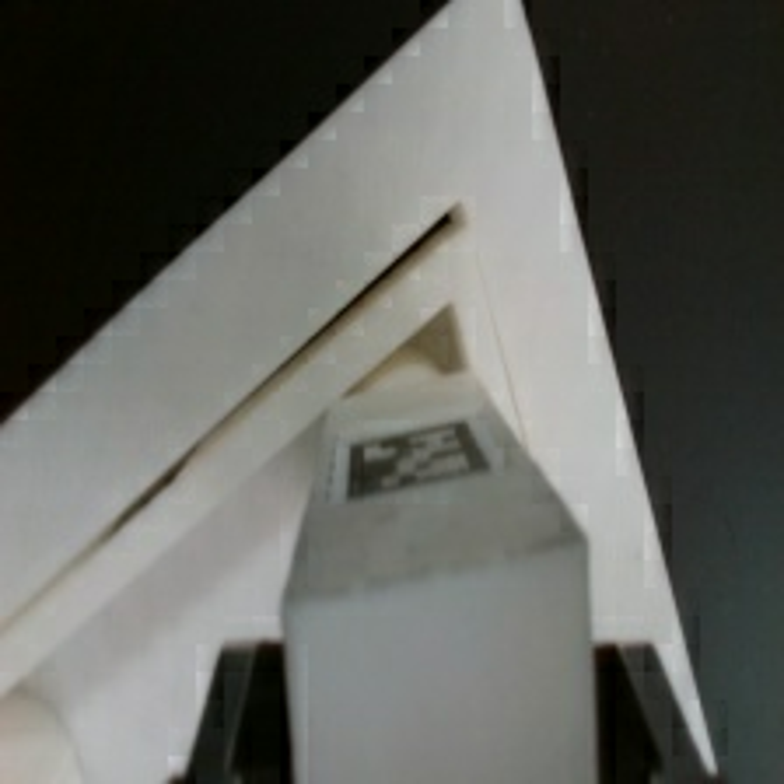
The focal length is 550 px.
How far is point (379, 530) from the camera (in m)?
0.07
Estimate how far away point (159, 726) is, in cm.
14.8
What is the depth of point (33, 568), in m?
0.12
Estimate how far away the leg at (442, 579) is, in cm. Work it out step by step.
Physical size ≈ 3.2 cm
Opposite edges: (288, 579), (586, 579)
Size in pixels = 586 - 288 = 298 px
Depth = focal length · physical size / size in pixels = 550 · 3.2 / 298 = 5.9 cm
